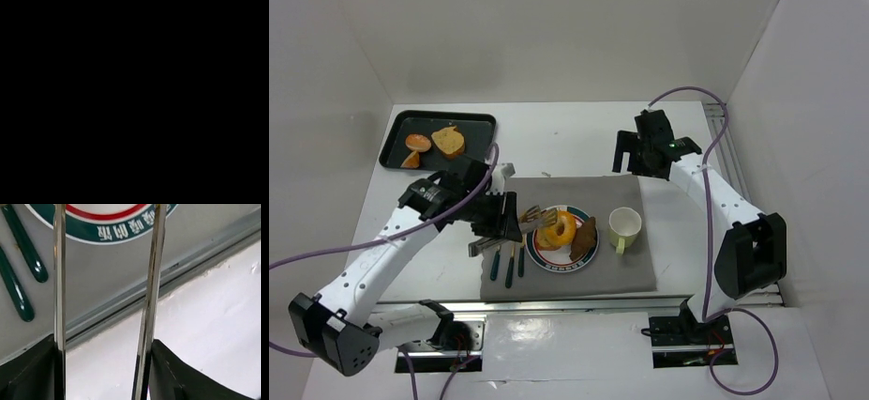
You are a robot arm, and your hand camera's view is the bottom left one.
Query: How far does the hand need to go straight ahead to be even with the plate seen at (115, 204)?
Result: Around 18.8 cm.
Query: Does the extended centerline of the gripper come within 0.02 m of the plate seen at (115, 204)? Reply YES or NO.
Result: NO.
